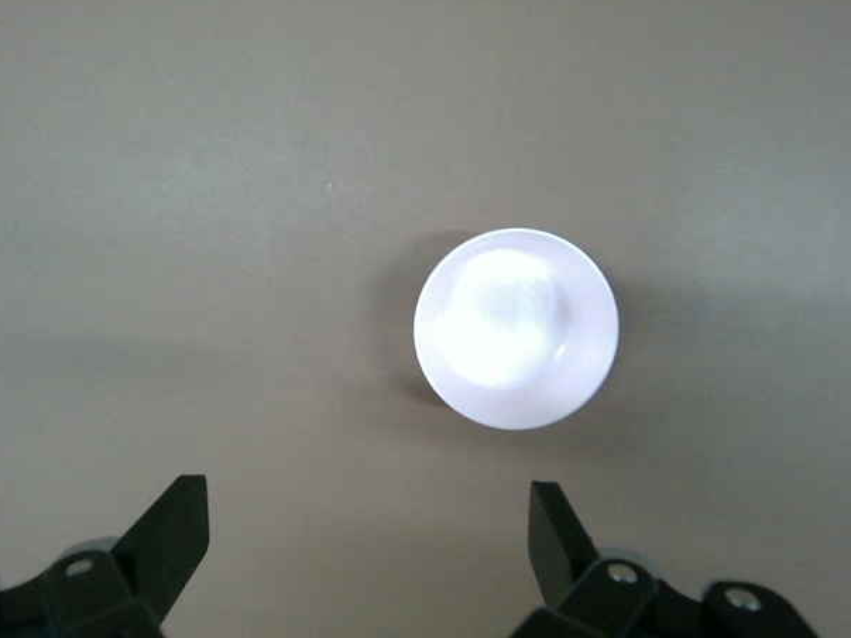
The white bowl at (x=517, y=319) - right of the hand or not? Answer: yep
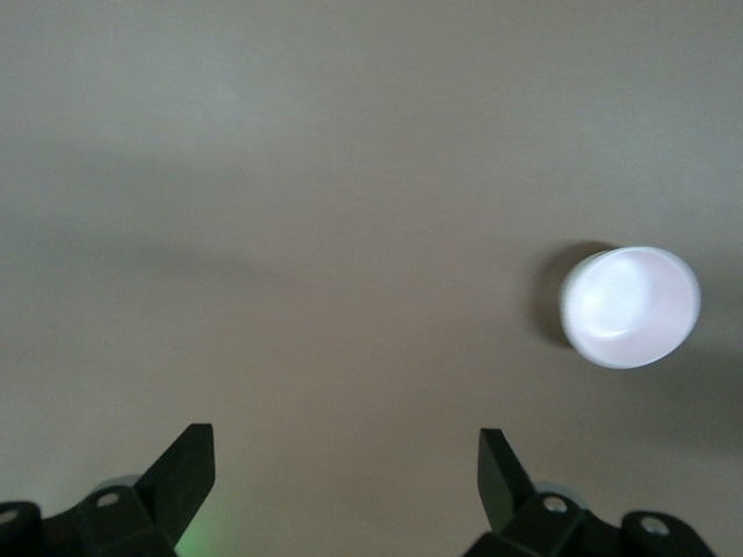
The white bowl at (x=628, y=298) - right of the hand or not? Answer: yep
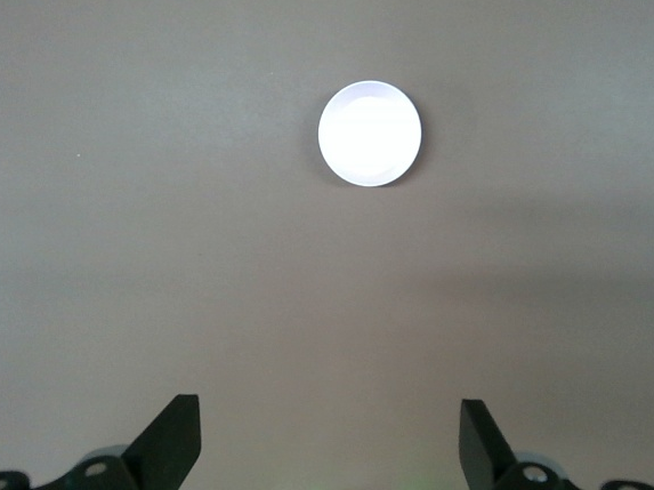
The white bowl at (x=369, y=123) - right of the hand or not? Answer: yep
